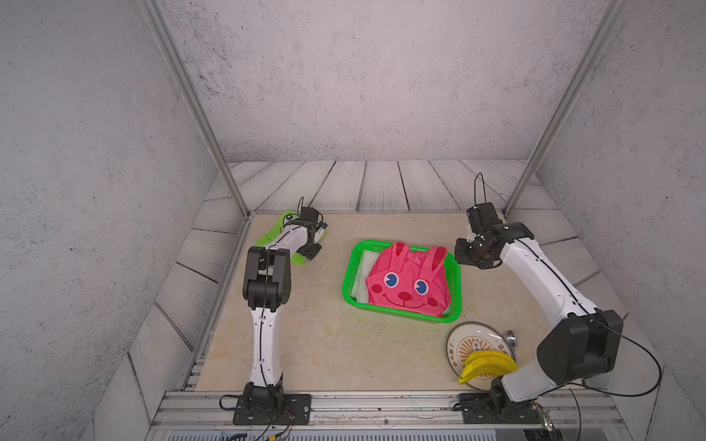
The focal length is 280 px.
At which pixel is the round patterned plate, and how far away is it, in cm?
(467, 338), 86.3 cm
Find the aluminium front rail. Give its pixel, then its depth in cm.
(330, 411), 75.8 cm
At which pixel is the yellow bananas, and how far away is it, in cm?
(480, 364), 75.0 cm
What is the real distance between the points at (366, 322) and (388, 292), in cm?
13.0
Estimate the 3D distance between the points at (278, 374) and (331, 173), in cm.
74.1
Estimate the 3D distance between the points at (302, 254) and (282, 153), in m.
0.392
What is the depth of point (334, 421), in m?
0.736
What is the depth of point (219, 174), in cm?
107.6
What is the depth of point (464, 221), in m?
1.211
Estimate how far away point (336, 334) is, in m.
0.886
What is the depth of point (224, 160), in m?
1.052
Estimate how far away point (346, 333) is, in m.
0.887
